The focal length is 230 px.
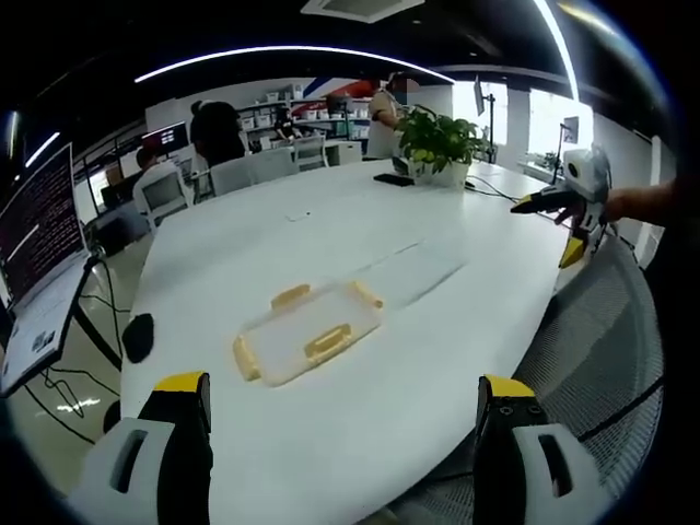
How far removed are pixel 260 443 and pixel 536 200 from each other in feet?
1.60

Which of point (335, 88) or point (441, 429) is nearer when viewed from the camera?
point (441, 429)

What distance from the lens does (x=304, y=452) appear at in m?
0.17

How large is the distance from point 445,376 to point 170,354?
371 millimetres

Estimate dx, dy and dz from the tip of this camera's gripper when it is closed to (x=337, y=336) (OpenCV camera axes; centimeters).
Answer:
(-0.8, 2.2, 12.7)

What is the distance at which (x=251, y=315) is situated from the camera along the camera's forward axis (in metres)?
0.32

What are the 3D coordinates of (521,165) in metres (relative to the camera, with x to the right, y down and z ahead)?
(2.654, -1.596, 2.498)

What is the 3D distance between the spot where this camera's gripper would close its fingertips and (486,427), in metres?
0.09

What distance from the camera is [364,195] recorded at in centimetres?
73.7

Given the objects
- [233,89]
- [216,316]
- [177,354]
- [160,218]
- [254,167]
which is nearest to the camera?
[177,354]

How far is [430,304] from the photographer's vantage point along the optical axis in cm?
31.7

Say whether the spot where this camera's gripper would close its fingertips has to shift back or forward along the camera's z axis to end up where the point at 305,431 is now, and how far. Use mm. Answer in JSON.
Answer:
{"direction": "forward", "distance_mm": 60}

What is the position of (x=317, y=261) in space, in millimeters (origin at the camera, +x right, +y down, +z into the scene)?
(-53, -16, 422)

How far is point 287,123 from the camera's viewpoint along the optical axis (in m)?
4.03

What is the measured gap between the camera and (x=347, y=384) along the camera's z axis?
0.23 metres

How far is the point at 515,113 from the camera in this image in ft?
10.34

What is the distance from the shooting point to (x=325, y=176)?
101.4 cm

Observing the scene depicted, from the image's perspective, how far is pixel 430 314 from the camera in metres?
0.30

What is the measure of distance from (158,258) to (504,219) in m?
1.02

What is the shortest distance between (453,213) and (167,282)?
74.3 centimetres

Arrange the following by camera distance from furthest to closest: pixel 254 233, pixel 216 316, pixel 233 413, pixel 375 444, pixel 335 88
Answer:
pixel 335 88 → pixel 254 233 → pixel 216 316 → pixel 233 413 → pixel 375 444

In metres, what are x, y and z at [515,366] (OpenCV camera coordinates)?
(0.211, 0.120, 0.213)

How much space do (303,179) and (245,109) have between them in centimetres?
542.7

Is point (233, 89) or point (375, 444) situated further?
point (233, 89)

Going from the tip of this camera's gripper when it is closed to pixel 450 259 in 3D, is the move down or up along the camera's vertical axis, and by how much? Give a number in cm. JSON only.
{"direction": "up", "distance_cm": 7.1}

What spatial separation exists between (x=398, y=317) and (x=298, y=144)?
10.570ft

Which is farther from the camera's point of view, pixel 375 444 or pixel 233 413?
pixel 233 413
